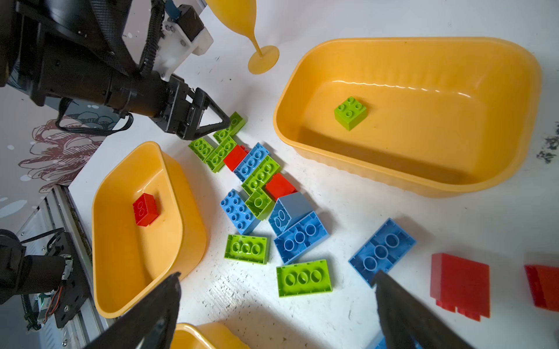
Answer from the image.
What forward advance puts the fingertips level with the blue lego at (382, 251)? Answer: Roughly 8.7 cm
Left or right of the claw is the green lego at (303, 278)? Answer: Right
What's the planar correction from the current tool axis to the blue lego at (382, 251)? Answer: 11.2 cm to the right, 7.7 cm down
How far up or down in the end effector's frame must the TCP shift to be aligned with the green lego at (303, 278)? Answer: 12.6 cm down
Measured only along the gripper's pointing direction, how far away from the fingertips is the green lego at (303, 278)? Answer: Roughly 9.5 cm
